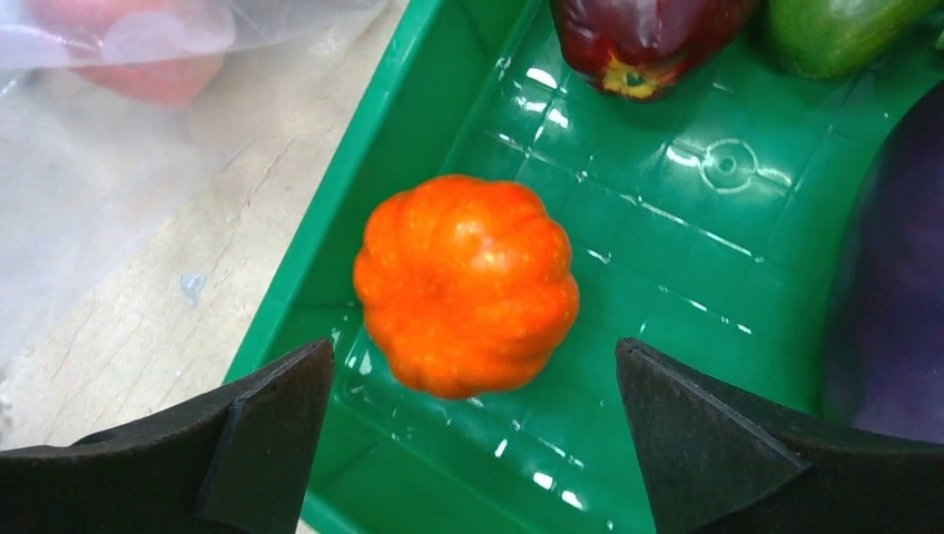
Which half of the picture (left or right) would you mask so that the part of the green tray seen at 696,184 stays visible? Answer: Left.
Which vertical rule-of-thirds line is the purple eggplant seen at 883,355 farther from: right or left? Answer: Left.
